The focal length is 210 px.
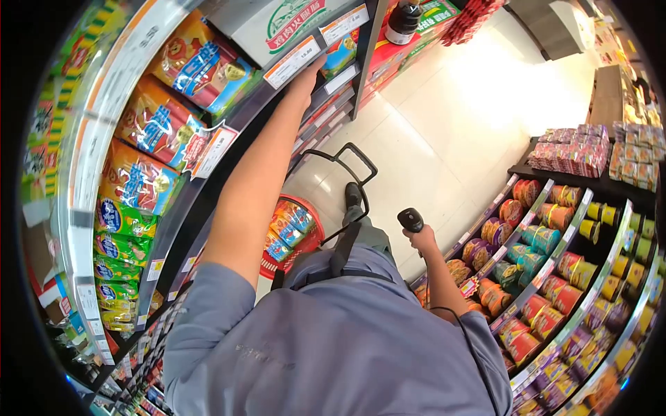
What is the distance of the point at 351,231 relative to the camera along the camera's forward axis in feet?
1.671

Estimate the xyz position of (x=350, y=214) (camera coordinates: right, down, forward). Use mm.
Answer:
(13, 41, 1216)

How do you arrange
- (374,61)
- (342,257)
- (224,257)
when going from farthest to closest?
(374,61), (342,257), (224,257)

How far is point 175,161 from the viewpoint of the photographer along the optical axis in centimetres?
24.0

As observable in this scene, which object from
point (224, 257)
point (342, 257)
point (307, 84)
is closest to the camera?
point (224, 257)

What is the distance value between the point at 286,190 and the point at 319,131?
478 millimetres

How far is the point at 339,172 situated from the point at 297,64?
96.6cm

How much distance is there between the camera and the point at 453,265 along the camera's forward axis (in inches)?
47.00

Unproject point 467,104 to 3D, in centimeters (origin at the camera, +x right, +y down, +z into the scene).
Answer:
(94.0, -81.1, 133.4)

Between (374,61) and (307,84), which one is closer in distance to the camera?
(307,84)

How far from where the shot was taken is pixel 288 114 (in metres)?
0.316

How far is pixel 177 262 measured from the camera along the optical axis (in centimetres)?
41.5

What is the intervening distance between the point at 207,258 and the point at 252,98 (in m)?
0.236

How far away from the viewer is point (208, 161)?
0.933ft

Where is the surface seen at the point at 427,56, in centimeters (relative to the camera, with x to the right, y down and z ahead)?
(58.9, -111.9, 119.8)

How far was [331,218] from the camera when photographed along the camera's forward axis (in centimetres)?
126.8

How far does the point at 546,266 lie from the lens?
1.966 ft

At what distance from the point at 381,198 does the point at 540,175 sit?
1176 mm

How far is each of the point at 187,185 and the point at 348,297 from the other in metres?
0.328

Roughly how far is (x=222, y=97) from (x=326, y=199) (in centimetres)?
105.9

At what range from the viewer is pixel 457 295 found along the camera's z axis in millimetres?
421

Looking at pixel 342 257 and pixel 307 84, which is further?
pixel 342 257
